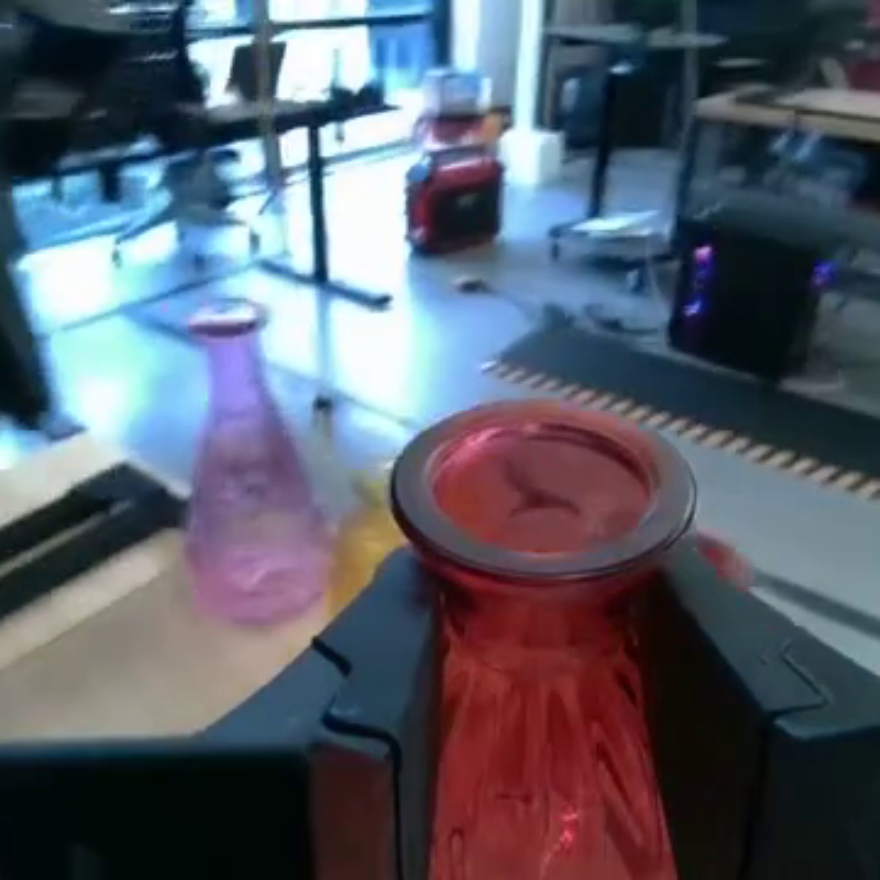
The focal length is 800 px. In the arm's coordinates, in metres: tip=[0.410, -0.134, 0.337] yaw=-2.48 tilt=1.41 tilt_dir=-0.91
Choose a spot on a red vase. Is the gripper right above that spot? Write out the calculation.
Red vase: pixel (521, 661)
Going straight down, the gripper lands at: (535, 576)
Gap right in the picture: about -0.003 m
Gap up in the picture: about -0.018 m
Picture right, in the arm's axes = (cos(yaw), sin(yaw)) = (cos(-2.48), sin(-2.48)) = (-0.789, -0.614)
Picture up, in the arm's axes = (-sin(yaw), cos(yaw)) = (0.614, -0.789)
Move = gap right * picture right + gap up * picture up = -0.003 * (-0.789, -0.614) + (-0.018) * (0.614, -0.789) = (-0.009, 0.016) m
Target = tip + move = (0.410, -0.134) + (-0.009, 0.016) = (0.401, -0.118) m
Length of the move = sqrt((-0.009)^2 + 0.016^2) = 0.018 m
Lined up (within 0.02 m)? 0.018 < 0.02, so yes
